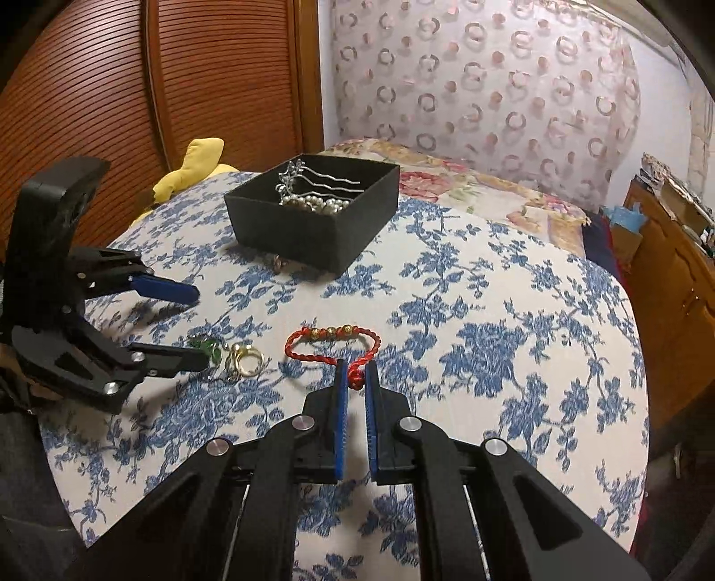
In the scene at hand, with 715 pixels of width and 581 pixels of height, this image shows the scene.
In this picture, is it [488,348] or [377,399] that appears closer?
[377,399]

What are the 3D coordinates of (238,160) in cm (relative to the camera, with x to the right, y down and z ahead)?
(-49.1, -59.1, 96.7)

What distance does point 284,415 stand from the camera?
0.474 feet

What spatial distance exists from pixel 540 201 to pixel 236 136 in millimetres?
1329

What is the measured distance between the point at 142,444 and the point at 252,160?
1.202 metres

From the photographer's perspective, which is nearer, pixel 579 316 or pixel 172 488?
pixel 172 488

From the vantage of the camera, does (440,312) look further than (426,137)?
No

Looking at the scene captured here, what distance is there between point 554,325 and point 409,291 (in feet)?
0.413

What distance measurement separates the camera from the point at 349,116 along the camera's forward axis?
1904 mm

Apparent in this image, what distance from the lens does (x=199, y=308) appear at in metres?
0.205

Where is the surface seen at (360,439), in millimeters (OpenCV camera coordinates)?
(3, 74, 134)

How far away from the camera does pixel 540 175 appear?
4.828 ft

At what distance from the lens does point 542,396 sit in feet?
0.463

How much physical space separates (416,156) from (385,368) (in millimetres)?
1356

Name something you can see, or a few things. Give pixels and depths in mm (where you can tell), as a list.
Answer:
- yellow plush (196, 163): 573 mm
- green stones (205, 346)
- red cord bracelet (331, 344)
- blue floral cloth (491, 339): 175 mm

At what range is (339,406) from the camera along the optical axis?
91 mm

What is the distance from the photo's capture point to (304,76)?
3.382 feet

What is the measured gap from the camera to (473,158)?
1.675 m
